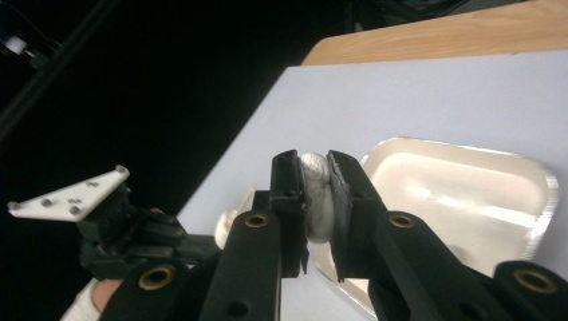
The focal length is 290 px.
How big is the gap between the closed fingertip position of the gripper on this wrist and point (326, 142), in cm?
28.0

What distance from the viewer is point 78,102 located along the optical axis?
3.025 ft

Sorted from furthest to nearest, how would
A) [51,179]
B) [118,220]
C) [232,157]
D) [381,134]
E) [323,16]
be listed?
[323,16] → [51,179] → [232,157] → [381,134] → [118,220]

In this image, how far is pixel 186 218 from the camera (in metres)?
0.533

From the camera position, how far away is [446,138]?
10.67 inches

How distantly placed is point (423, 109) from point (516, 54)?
91mm

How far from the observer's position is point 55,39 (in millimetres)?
867

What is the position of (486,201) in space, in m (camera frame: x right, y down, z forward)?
(0.153, 0.031, 0.217)

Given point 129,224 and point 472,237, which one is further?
point 129,224

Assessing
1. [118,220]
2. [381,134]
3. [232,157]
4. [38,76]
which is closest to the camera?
[118,220]

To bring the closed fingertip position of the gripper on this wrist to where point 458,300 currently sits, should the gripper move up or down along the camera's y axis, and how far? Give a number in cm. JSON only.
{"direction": "down", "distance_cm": 1.7}

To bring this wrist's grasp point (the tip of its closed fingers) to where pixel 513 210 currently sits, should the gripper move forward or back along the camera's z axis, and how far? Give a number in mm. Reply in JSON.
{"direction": "forward", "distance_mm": 90}

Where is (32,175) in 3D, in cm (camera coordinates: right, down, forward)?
(-79.1, 5.0, 91.2)

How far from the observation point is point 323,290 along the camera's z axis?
0.882ft

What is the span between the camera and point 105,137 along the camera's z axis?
977 millimetres

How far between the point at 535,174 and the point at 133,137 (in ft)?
3.553

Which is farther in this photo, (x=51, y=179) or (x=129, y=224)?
(x=51, y=179)

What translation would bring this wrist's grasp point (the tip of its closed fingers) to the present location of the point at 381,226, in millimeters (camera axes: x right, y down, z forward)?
(15, 10, -41)

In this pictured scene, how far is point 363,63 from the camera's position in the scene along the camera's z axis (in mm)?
430

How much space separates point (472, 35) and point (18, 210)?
1.627 feet

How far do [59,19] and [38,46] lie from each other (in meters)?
0.101

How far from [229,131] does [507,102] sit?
1019 millimetres

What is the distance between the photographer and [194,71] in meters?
1.062

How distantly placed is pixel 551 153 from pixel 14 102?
3.933 ft

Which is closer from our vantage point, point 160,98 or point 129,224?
point 129,224

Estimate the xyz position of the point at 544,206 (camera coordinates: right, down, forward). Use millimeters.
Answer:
(168, 30, 186)

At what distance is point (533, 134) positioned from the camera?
22.3 centimetres
